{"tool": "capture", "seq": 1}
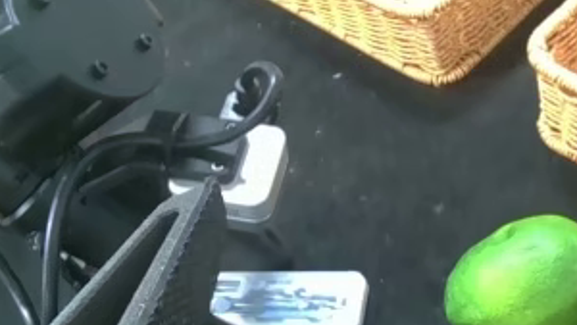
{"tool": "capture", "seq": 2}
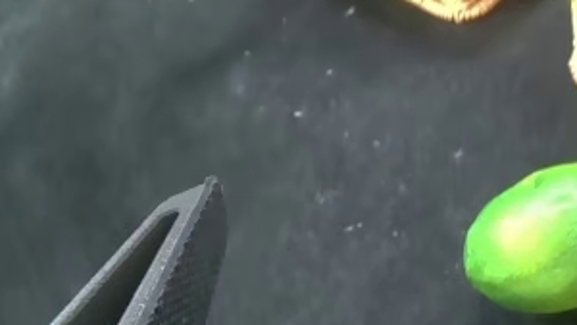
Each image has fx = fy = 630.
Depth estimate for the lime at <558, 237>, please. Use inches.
9.4 inches.
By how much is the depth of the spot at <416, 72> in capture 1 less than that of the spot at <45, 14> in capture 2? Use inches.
6.7 inches.
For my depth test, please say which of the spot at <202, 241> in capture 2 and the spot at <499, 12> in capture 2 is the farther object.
The spot at <499, 12> in capture 2.
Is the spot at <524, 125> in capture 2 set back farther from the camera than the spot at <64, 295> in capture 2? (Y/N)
N.
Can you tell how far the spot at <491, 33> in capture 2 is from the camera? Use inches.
15.5 inches.
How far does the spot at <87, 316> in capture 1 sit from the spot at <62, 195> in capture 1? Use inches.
7.5 inches.
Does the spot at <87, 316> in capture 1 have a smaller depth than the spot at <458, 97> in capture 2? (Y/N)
Y.
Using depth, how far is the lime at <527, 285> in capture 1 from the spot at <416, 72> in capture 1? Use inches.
8.8 inches.
